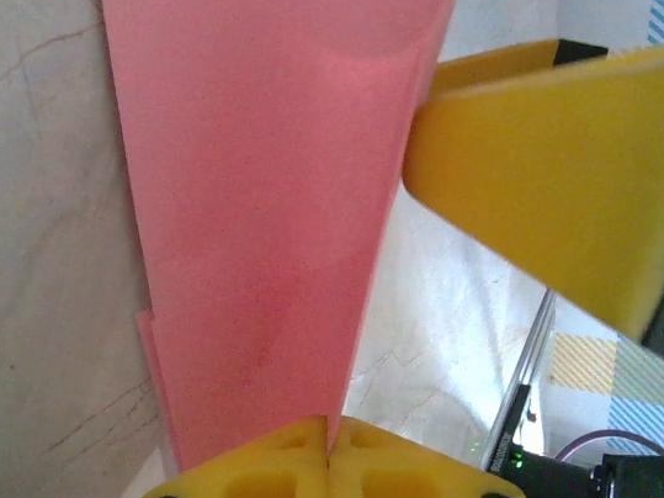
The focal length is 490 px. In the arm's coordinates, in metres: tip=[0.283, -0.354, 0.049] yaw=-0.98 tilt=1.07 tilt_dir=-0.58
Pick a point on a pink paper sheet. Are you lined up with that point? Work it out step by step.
Pink paper sheet: pixel (271, 83)
Going straight down, the gripper lands at: (251, 422)
Gap right in the image ≈ -0.003 m
Gap up in the image ≈ 0.068 m
Image right, in the arm's axes = (cos(yaw), sin(yaw)) = (cos(-0.98), sin(-0.98)) = (0.557, -0.830)
Image up, in the arm's axes = (-sin(yaw), cos(yaw)) = (0.830, 0.557)
Move = gap right * image right + gap up * image up = -0.003 * (0.557, -0.830) + 0.068 * (0.830, 0.557) = (0.055, 0.040) m
Goal = tip + move = (0.283, -0.354) + (0.055, 0.040) = (0.338, -0.314) m
Length of the move = sqrt(0.055^2 + 0.040^2) = 0.068 m
Lined up (within 0.02 m)? 0.068 >= 0.02, so no
